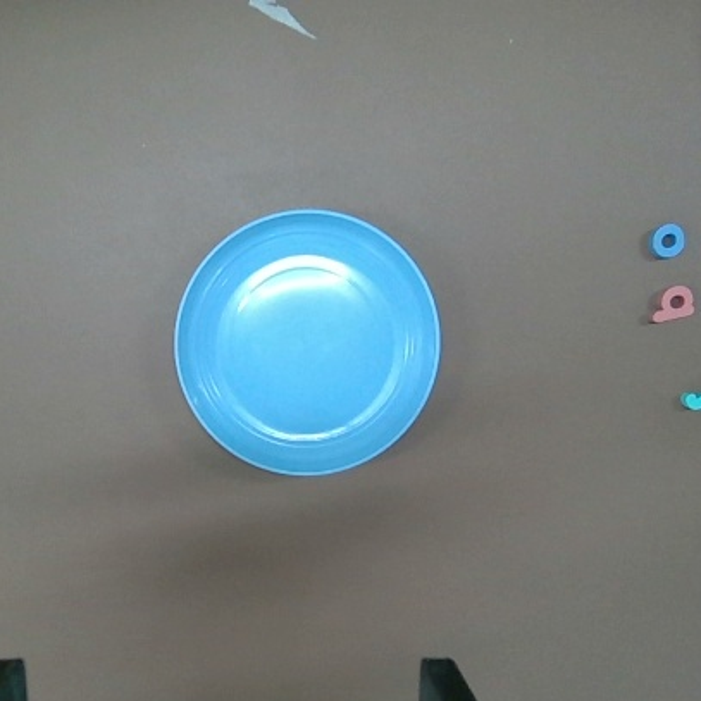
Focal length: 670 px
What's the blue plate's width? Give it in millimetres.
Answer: 197mm
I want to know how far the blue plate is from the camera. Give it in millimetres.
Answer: 513mm
